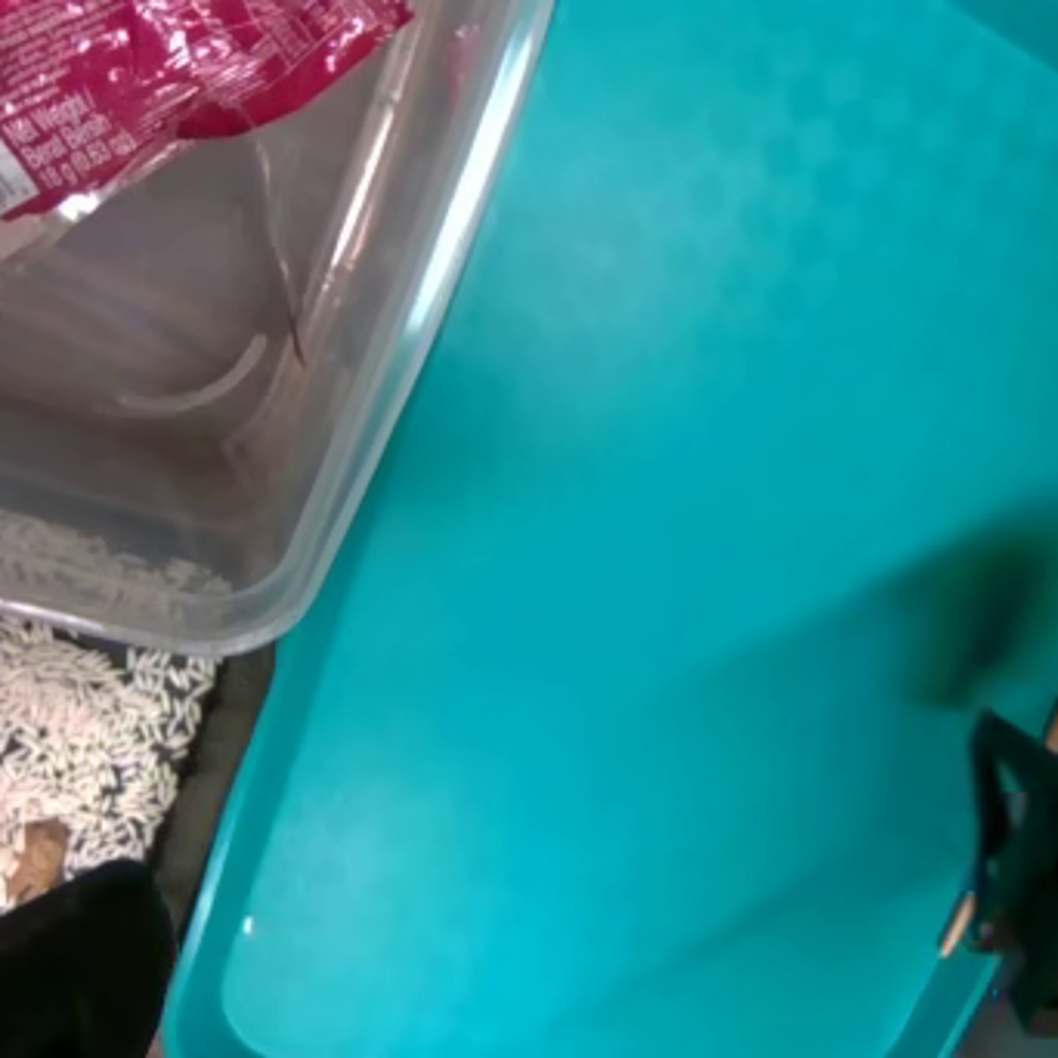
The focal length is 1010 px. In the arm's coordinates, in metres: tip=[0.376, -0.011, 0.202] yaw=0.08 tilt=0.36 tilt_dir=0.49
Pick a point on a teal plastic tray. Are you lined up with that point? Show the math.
Teal plastic tray: pixel (898, 245)
Spot straight below the gripper: (407, 459)
Offset right in the image ≈ 0.151 m
Offset up in the image ≈ 0.059 m
Image right, in the arm's axes = (cos(yaw), sin(yaw)) = (cos(0.08), sin(0.08)) = (0.997, 0.080)
Image up, in the arm's axes = (-sin(yaw), cos(yaw)) = (-0.080, 0.997)
Move = offset right × image right + offset up × image up = 0.151 × (0.997, 0.080) + 0.059 × (-0.080, 0.997) = (0.146, 0.071) m
New position = tip + move = (0.376, -0.011) + (0.146, 0.071) = (0.522, 0.060) m
Distance to move = √(0.146² + 0.071²) = 0.162 m
Lined up (within 0.02 m)? 0.162 ≥ 0.02, so no
